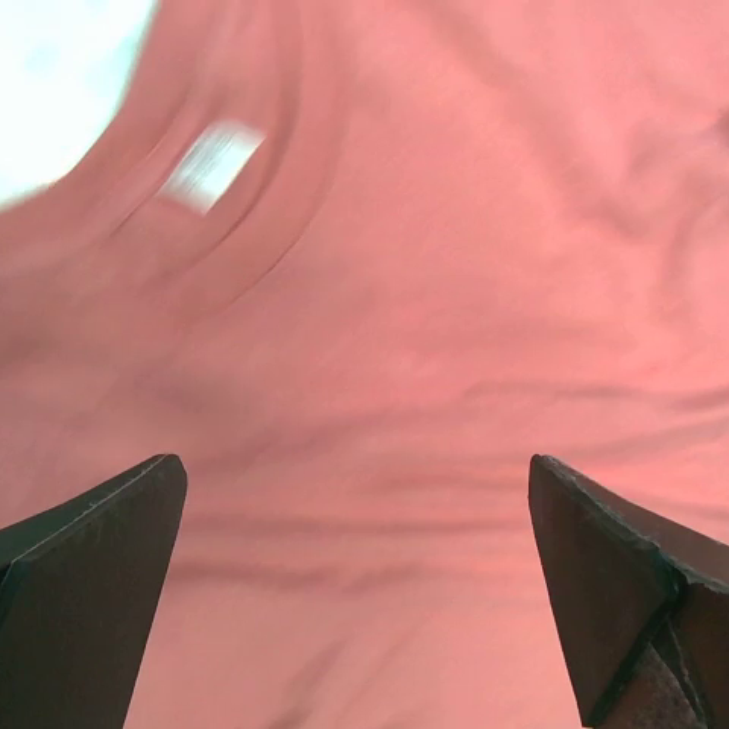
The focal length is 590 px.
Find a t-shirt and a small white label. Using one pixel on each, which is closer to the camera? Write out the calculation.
T-shirt: pixel (503, 239), depth ≈ 27.6 cm
Small white label: pixel (216, 158), depth ≈ 22.2 cm
Comparison: 22.2 < 27.6
Closer to the camera: small white label
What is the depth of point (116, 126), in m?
0.207
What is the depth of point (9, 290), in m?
0.201
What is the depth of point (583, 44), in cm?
27.9
